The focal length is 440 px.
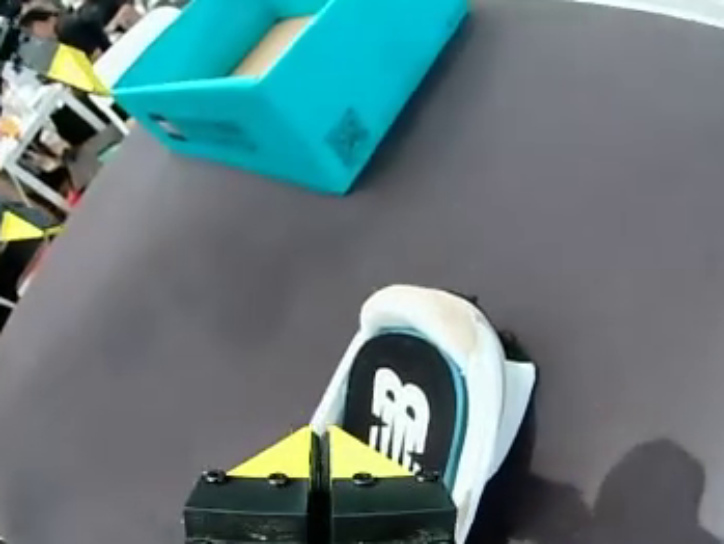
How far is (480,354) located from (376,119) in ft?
0.885

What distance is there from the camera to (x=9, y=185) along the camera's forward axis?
1807mm

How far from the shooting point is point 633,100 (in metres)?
0.303

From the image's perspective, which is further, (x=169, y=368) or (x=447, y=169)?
(x=169, y=368)

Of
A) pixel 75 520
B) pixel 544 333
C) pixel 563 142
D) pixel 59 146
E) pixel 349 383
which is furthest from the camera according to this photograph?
pixel 59 146

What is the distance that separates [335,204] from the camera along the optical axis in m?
0.391

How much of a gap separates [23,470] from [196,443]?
0.361 m

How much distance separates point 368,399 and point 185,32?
592mm

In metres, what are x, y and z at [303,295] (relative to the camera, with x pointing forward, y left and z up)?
(0.357, 0.048, -0.020)

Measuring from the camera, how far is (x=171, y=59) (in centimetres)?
53.8

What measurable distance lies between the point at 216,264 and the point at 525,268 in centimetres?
29.2

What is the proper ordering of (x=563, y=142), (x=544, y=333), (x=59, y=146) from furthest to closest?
(x=59, y=146), (x=563, y=142), (x=544, y=333)

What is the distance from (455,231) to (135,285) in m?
0.375

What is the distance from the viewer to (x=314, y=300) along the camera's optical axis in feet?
1.151

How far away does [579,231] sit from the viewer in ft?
0.918

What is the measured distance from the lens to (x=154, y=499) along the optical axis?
12.62 inches

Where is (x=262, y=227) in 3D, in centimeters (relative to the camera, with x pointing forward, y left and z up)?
(42.0, 9.7, 4.4)

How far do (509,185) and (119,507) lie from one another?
0.455m

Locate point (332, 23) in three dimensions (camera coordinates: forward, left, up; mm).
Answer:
(305, 19, 195)

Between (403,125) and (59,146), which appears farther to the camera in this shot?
(59,146)

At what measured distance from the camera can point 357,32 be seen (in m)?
0.328

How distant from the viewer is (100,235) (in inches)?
23.02

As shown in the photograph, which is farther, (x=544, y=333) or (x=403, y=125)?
(x=403, y=125)
